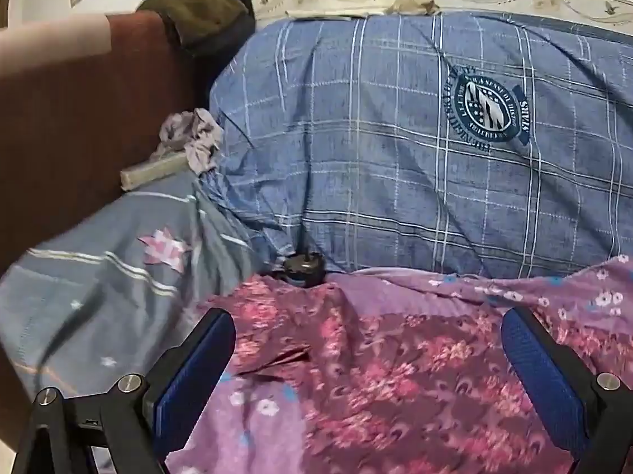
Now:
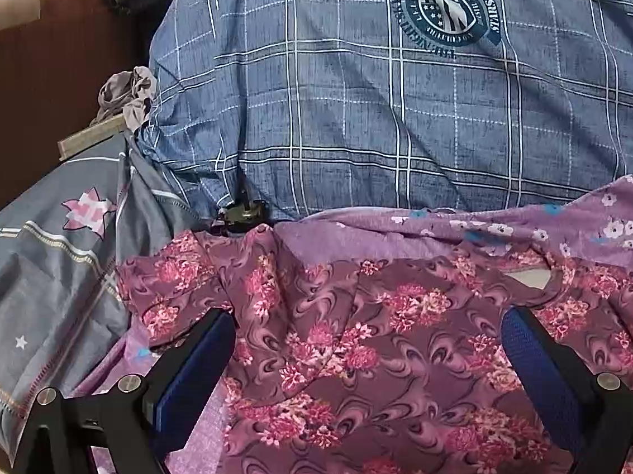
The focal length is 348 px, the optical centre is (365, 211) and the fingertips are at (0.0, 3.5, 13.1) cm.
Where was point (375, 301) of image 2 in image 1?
[417, 347]
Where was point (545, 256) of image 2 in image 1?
[545, 319]
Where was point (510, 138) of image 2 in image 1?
[528, 222]
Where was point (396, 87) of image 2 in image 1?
[441, 173]
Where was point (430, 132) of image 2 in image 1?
[465, 213]
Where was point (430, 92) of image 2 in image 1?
[468, 179]
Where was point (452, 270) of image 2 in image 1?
[474, 326]
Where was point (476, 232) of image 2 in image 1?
[494, 297]
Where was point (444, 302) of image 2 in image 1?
[467, 351]
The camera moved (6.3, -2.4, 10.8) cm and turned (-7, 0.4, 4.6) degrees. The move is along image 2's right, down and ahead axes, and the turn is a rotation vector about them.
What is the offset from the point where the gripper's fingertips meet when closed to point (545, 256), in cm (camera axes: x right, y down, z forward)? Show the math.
Match in image 1: (545, 319)
Lens distortion: too large to triangulate
Estimated depth ≈ 32.2 cm
Right of the camera ≈ 18.5 cm
Down from the camera ≈ 4.6 cm
Offset = (right, down, depth) - fingertips = (18.5, 4.6, 32.2) - (0.0, 3.5, 13.1) = (18.5, 1.1, 19.1) cm
Would the fingertips close on that exact spot? no
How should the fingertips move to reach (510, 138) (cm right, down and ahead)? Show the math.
Match in image 1: (528, 222)
Lens distortion: too large to triangulate
Estimated depth ≈ 31.1 cm
Right of the camera ≈ 14.0 cm
Down from the camera ≈ -7.1 cm
Offset = (right, down, depth) - fingertips = (14.0, -7.1, 31.1) - (0.0, 3.5, 13.1) = (14.0, -10.6, 18.0) cm
Would the fingertips close on that exact spot? no
